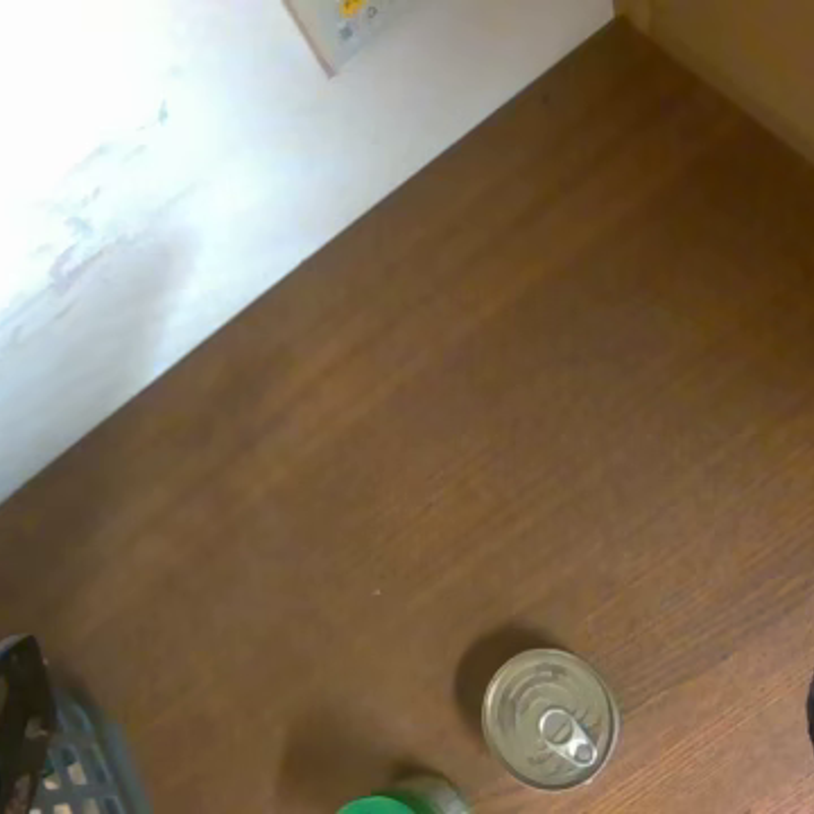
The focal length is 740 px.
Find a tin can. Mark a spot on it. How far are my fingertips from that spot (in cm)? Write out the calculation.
Where the fingertips would meet: at (435, 673), depth ≈ 9.5 cm
Tin can: at (550, 711), depth ≈ 41.2 cm
Ahead = object depth − fingertip depth = 41.2 − 9.5 = 31.7 cm
Right of the fingertips ≈ 6.4 cm
Down from the fingertips ≈ 13.8 cm
Distance = √(ahead² + right² + down²) = √(31.7² + 6.4² + 13.8²) = 35.2 cm
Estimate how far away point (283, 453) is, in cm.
55.2
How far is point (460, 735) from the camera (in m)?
0.452
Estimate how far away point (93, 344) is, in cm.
54.4
